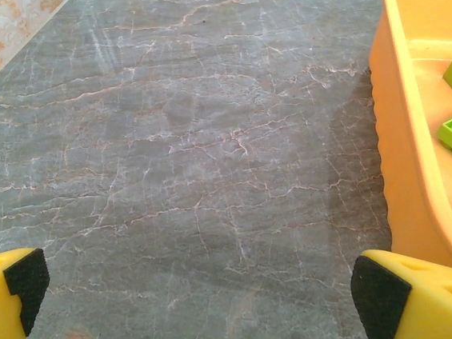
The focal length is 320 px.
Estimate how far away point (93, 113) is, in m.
0.236
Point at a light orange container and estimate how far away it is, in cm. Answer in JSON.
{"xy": [421, 212], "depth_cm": 11.3}
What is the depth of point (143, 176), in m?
0.196
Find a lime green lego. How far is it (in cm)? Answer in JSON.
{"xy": [446, 133], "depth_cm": 18.0}
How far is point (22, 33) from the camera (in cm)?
39.1
